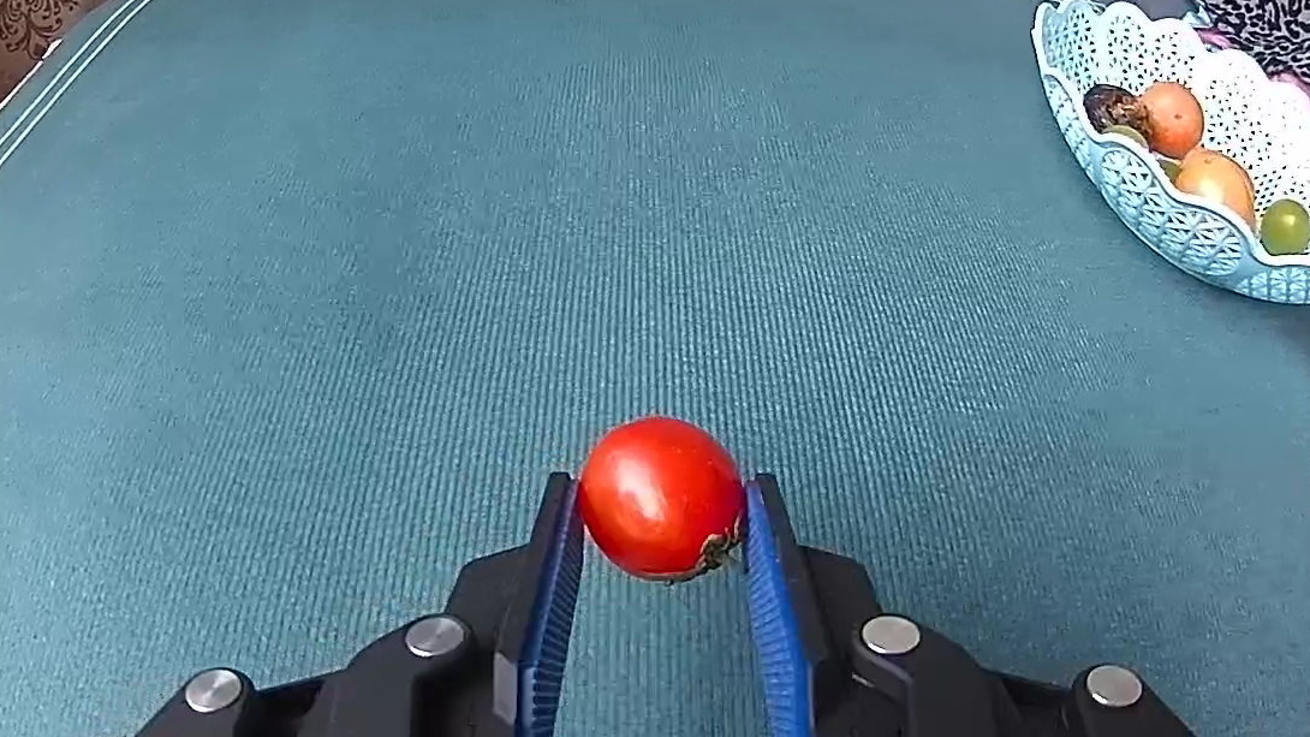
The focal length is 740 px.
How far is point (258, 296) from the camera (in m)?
0.211
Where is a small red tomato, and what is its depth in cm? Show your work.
Pixel: (661, 493)
Edge pixels: (579, 498), (743, 498)
Size in the image = 743 - 579 = 164 px
True size ≈ 2.6 cm
Depth = focal length × true size / size in the image = 740 × 2.6 / 164 = 11.7 cm
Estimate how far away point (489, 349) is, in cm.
20.6
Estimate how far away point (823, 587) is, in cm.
9.1
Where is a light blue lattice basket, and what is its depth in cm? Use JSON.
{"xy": [1262, 124], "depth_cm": 30.3}
